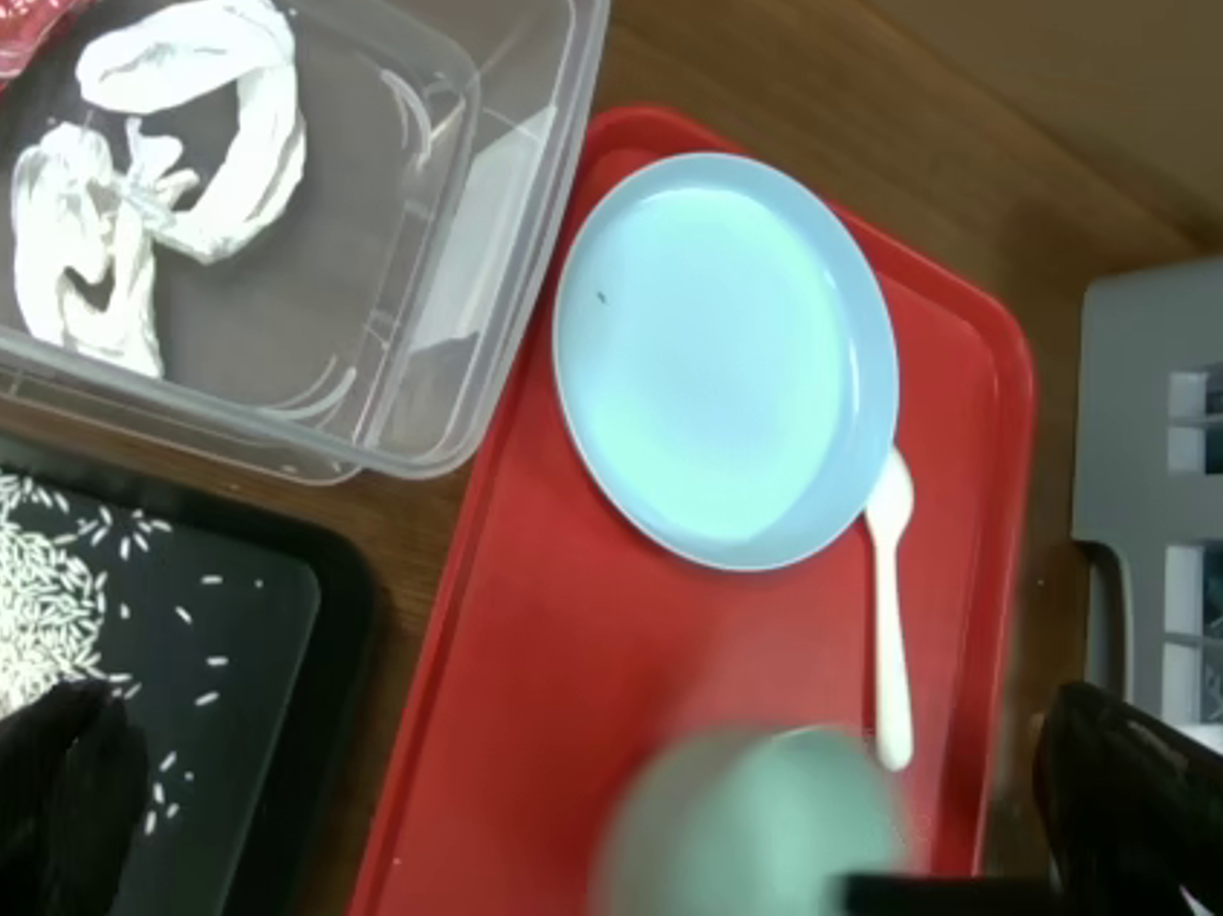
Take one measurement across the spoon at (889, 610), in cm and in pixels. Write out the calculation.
Physical size ≈ 14.6 cm
Edge pixels: (889, 458), (889, 767)
Size in the image = 767 - 458 = 309 px
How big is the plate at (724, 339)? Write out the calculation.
Physical size ≈ 18.7 cm
Edge pixels: (727, 154), (727, 567)
Size in the image = 567 - 154 = 413 px
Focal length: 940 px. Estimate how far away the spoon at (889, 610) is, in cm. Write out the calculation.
Distance from the camera = focal length × physical size / size in the image = 940 × 14.6 / 309 = 44.4 cm
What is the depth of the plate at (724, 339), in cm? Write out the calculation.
Distance from the camera = focal length × physical size / size in the image = 940 × 18.7 / 413 = 42.6 cm
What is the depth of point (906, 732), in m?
0.447
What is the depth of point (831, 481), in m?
0.441
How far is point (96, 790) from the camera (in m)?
0.088
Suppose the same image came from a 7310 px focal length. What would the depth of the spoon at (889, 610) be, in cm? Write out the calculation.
Distance from the camera = focal length × physical size / size in the image = 7310 × 14.6 / 309 = 345.4 cm
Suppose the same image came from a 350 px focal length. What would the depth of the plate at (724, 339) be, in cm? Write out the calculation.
Distance from the camera = focal length × physical size / size in the image = 350 × 18.7 / 413 = 15.8 cm
